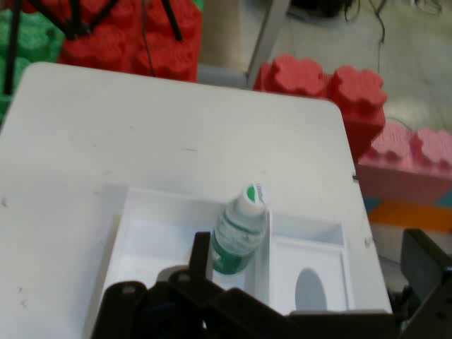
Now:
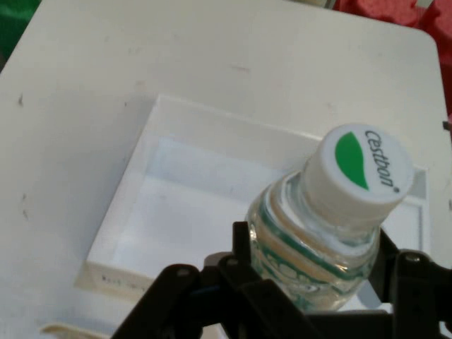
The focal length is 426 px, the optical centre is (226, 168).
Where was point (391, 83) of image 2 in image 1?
[309, 148]
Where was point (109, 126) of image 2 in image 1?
[85, 214]
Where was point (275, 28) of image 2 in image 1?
[212, 110]
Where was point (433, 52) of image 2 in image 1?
[339, 117]
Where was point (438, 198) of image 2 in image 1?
[355, 239]
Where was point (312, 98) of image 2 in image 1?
[249, 168]
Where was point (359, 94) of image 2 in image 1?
[286, 160]
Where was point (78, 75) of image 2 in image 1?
[51, 172]
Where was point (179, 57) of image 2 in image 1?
[136, 145]
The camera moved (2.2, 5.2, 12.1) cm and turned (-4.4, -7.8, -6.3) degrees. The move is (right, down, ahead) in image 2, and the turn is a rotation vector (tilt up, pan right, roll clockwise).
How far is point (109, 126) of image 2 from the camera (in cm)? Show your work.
Same point in image 1: (85, 214)
Lens distortion: small
With the camera's turn undone = (85, 214) rotated by (4.4, 7.8, 6.3) degrees = (145, 168)
Shift in y = 168 - 126 = 42 px
Pixels from centre = 168 - 168 = 0 px
Depth = (focal length · move down - pixels from centre · move ahead) / shift = (426 · 5.2 - 0 · 12.1) / 42 = (2215.2 - 0) / 42 = 2215.2 / 42 = 52.7 cm
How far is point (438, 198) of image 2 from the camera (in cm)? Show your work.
Same point in image 1: (355, 239)
Lens distortion: small
With the camera's turn undone = (355, 239) rotated by (4.4, 7.8, 6.3) degrees = (412, 226)
Shift in y = 226 - 198 = 28 px
Pixels from centre = 226 - 168 = 58 px
Depth = (focal length · move down - pixels from centre · move ahead) / shift = (426 · 5.2 - 58 · 12.1) / 28 = (2215.2 - 701.8) / 28 = 1513.4 / 28 = 54.1 cm
